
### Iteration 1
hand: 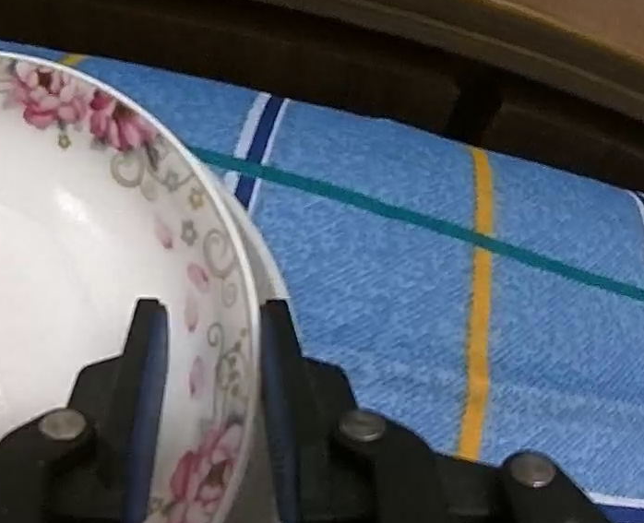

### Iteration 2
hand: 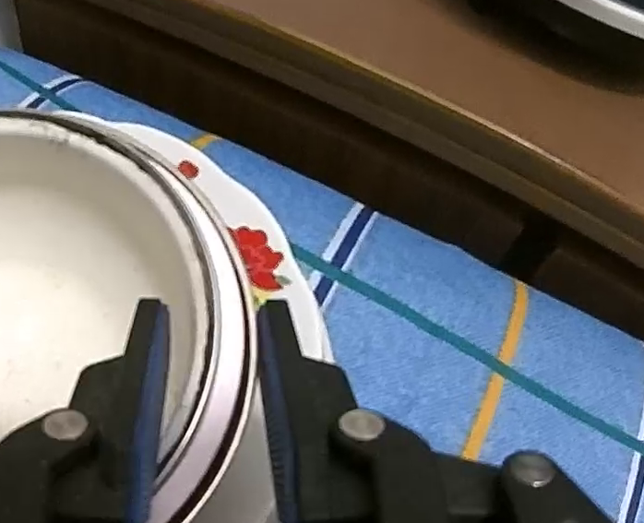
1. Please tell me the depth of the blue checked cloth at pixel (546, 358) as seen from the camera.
Somewhere near 21.9 cm.
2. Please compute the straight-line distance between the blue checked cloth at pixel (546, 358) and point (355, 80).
Best guess: 14.3 cm.
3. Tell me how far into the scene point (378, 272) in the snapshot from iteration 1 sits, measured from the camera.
Roughly 16.5 cm.
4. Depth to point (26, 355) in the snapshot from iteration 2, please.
Around 14.2 cm.
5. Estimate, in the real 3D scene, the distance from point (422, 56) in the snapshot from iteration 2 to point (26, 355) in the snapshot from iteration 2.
Straight line: 20.4 cm.
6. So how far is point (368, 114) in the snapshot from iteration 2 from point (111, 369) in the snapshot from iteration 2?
18.1 cm or so.
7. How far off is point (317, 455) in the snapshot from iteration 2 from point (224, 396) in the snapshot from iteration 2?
Estimated: 3.0 cm.
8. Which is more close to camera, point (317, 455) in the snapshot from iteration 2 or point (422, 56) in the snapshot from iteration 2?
Point (317, 455) in the snapshot from iteration 2 is nearer.
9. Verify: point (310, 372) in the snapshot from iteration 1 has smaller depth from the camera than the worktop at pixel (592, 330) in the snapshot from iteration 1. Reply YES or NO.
YES
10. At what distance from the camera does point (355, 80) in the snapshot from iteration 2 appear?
Its depth is about 23.6 cm.
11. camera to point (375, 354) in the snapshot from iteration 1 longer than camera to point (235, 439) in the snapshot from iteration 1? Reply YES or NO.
YES
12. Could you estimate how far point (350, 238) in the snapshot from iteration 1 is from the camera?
Close to 16.9 cm.
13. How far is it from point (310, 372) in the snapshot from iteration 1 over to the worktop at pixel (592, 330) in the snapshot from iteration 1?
Looks like 11.5 cm.
